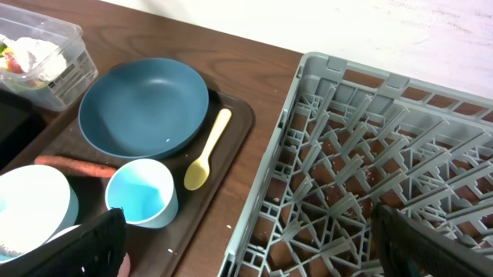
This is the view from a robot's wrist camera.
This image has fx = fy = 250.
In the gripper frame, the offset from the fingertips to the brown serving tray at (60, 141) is 30.5 cm to the left, 10.4 cm down and 29.5 cm forward.
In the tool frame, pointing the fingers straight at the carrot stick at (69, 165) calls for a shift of 25.5 cm to the left and 11.6 cm down.
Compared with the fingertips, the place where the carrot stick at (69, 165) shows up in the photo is higher.
